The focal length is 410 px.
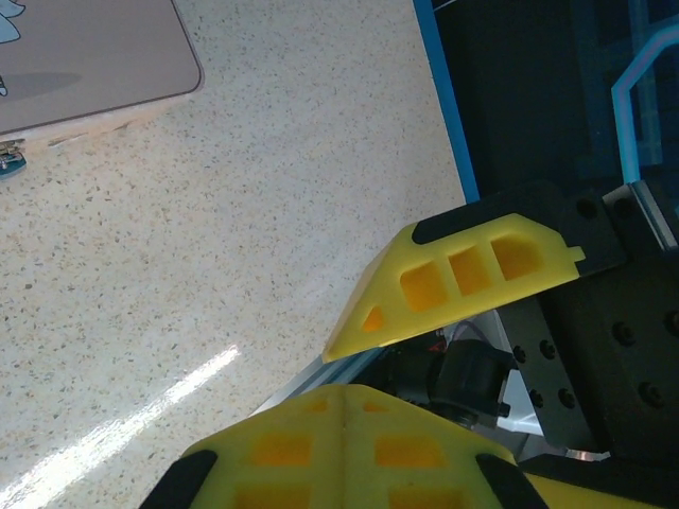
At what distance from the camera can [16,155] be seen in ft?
0.75

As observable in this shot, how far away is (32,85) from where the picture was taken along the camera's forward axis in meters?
0.20

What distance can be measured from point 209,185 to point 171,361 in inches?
5.97

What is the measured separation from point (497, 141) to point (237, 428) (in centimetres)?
65.9

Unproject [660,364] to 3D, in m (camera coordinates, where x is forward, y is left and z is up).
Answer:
(0.100, -0.079, -0.027)

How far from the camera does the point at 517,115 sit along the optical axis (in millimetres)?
602

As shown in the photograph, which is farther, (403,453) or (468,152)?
(468,152)

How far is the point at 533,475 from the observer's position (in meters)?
0.12

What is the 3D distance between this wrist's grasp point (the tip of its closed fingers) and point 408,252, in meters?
0.04

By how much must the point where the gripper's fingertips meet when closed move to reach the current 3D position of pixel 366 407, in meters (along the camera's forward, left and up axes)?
(-0.015, -0.004, 0.005)

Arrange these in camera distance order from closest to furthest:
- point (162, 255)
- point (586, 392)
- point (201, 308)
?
point (586, 392) < point (162, 255) < point (201, 308)

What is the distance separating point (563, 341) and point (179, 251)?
0.970ft

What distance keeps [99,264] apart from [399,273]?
27.6 cm

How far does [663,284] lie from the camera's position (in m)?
0.10

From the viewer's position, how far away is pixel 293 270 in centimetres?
42.1

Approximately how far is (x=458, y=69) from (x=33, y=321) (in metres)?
0.62

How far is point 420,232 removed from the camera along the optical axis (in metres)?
0.10

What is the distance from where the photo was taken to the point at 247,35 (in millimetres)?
387

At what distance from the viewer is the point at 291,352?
1.372 feet

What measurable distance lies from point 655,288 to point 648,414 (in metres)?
0.04

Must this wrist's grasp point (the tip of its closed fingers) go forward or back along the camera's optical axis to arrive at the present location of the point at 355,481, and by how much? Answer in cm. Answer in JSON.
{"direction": "back", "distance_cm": 3.7}

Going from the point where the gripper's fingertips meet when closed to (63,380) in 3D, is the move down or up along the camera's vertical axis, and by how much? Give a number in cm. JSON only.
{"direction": "down", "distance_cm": 5.4}

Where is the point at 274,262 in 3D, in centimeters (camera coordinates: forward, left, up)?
(40.5, 6.4, -0.8)

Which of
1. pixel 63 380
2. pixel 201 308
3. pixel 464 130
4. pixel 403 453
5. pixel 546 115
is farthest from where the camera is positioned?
pixel 464 130

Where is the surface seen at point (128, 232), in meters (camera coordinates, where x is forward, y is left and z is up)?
(0.315, 0.162, 0.016)

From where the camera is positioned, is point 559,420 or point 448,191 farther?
point 448,191

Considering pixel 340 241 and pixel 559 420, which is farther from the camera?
pixel 340 241
